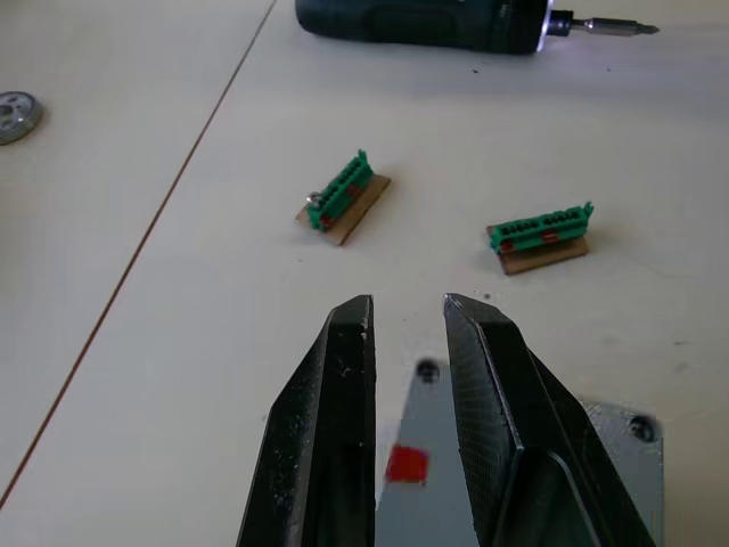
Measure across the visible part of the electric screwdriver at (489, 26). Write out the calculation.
True size ≈ 24.5 cm
Edges: (303, 26), (655, 26)
Size in pixels = 655 - 303 = 352 px
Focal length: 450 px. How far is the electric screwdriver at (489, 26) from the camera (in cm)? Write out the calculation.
Depth = focal length · true size / size in pixels = 450 · 24.5 / 352 = 31.3 cm
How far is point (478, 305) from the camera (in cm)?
8.9
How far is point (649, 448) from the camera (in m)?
0.126
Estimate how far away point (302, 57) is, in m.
0.323
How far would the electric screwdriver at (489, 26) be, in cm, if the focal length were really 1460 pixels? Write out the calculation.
Depth = focal length · true size / size in pixels = 1460 · 24.5 / 352 = 101.6 cm
